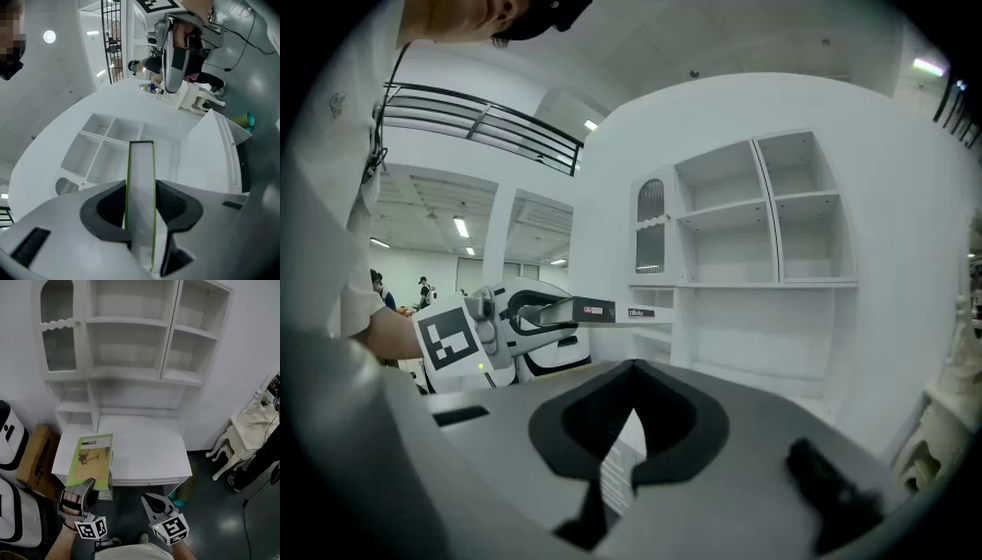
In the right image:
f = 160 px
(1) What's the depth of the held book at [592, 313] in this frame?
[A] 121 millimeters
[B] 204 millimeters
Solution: [B]
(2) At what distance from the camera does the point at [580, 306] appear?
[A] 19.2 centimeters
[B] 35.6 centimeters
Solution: [A]
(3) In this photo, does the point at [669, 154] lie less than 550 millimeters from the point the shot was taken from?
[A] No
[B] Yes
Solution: [A]
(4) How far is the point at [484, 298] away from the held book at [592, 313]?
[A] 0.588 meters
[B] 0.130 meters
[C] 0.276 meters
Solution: [B]
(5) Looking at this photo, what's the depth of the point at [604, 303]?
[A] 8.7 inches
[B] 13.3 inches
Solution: [A]
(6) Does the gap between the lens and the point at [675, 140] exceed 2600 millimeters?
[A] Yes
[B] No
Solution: [B]
